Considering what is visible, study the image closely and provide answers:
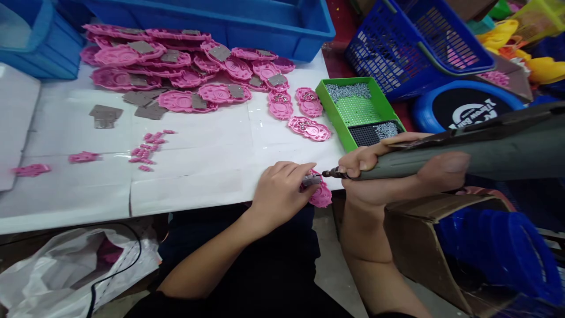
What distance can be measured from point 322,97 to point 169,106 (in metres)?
0.30

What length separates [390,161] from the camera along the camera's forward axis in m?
0.13

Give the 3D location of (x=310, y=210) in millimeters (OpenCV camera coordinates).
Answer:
(109, 215, 440)

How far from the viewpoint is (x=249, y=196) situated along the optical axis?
240 mm

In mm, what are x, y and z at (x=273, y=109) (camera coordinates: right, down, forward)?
(-5, -136, 287)

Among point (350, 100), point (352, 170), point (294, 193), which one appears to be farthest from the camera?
point (350, 100)

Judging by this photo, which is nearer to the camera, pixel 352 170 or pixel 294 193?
pixel 352 170

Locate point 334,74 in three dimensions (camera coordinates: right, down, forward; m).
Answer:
(0.150, -0.288, 0.357)

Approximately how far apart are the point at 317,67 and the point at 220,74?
24.1 cm

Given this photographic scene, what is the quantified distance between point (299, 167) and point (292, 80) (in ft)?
0.92

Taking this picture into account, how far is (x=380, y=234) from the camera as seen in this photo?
0.720 ft

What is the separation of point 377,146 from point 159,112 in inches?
13.34

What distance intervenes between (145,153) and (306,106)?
1.059 ft

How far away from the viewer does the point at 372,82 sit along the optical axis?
1.088ft

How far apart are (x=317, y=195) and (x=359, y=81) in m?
0.36

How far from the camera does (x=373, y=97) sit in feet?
1.11

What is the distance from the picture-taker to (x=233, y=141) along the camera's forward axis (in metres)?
0.26

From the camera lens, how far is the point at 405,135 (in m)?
0.12

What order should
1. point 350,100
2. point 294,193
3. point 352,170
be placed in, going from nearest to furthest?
point 352,170
point 294,193
point 350,100

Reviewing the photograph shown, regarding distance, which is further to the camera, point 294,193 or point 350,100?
point 350,100

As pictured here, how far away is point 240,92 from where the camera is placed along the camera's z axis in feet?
0.89

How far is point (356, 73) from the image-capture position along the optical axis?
369 mm
